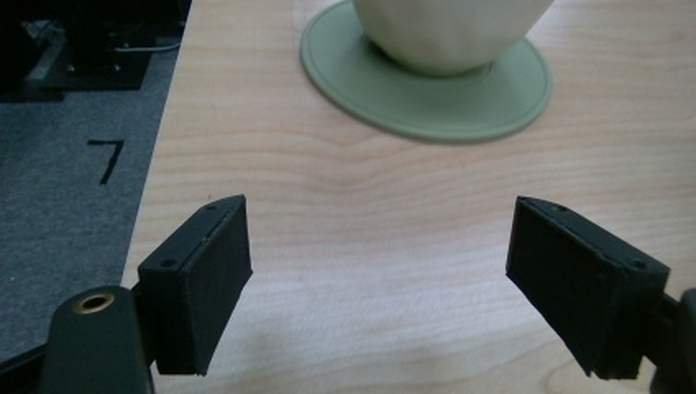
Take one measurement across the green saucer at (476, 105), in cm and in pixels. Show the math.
Actual size ≈ 14.8 cm
Edges: (300, 52), (546, 105)
Apparent size = √((546 − 300)² + (105 − 52)²) = 252 px
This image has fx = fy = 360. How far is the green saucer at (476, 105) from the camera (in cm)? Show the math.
Distance from the camera = focal length × actual size ÷ apparent size = 360 × 14.8 ÷ 252 = 21.1 cm
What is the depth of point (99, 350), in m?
0.05
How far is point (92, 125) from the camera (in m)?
1.01
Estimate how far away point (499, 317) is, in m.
0.13
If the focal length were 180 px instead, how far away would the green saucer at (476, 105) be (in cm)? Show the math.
Distance from the camera = focal length × actual size ÷ apparent size = 180 × 14.8 ÷ 252 = 10.6 cm
